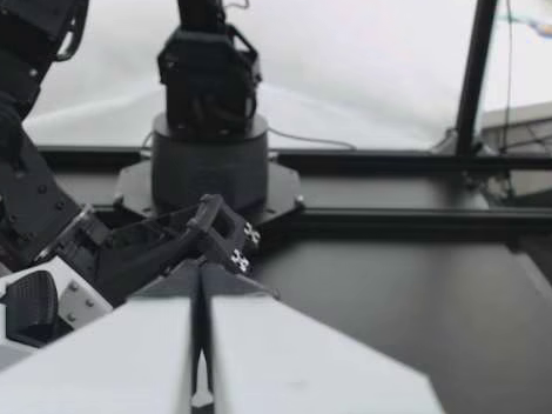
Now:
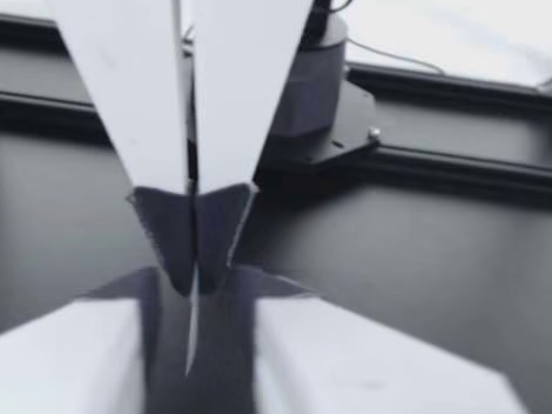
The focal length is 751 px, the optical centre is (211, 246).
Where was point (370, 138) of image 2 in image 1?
[296, 203]
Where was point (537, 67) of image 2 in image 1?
[427, 134]
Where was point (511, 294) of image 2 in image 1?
[419, 304]
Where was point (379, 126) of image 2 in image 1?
[303, 194]
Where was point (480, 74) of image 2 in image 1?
[385, 145]
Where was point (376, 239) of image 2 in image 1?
[311, 278]
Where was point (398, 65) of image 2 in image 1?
[318, 147]
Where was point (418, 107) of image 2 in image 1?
[337, 177]
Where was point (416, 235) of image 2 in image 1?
[342, 272]
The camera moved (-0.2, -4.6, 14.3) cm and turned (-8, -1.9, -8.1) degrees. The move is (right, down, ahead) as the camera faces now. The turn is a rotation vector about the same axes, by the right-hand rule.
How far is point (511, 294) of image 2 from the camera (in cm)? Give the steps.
Match in image 1: (419, 304)
Lens distortion: small
With the camera's turn undone = (419, 304) rotated by (8, 1.9, 8.1) degrees = (442, 230)
Shift in x = 442 - 511 = -69 px
Pixels from centre = 442 - 211 = 231 px
Depth = (focal length × move right - pixels from centre × move ahead) / shift = (751 × (-0.2) - 231 × 14.3) / (-69) = (-150.2 - 3303.3) / (-69) = -3453.5 / (-69) = 50.1 cm
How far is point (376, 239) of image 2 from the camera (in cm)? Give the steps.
Match in image 1: (311, 278)
Lens distortion: small
With the camera's turn undone = (311, 278) rotated by (8, 1.9, 8.1) degrees = (339, 189)
Shift in y = 189 - 239 = -50 px
Pixels from centre = 189 - 246 = -57 px
Depth = (focal length × move down - pixels from centre × move ahead) / shift = (751 × (-4.6) - (-57) × 14.3) / (-50) = (-3454.6 - (-815.1)) / (-50) = -2639.5 / (-50) = 52.8 cm
